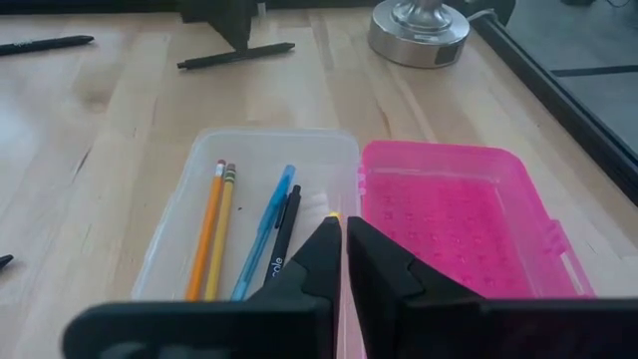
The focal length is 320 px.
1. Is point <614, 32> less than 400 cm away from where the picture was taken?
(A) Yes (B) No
A
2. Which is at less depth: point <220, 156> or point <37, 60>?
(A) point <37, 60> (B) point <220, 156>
B
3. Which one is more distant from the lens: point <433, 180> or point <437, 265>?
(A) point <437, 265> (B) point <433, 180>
B
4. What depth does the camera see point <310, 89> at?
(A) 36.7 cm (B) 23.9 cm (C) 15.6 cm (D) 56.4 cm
A
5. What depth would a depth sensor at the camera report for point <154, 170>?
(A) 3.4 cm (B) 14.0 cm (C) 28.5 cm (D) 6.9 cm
C
